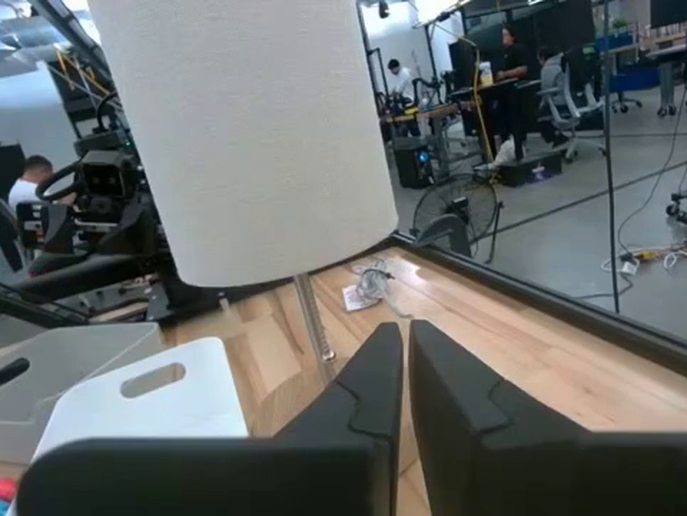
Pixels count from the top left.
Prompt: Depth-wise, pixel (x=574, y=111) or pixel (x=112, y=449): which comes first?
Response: pixel (x=112, y=449)

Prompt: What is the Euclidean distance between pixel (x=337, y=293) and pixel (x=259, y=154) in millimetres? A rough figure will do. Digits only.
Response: 457

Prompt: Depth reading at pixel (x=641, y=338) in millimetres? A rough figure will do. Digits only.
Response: 382

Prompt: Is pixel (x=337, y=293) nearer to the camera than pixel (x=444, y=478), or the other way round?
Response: pixel (x=444, y=478)

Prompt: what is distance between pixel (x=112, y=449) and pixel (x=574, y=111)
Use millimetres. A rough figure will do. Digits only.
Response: 5633

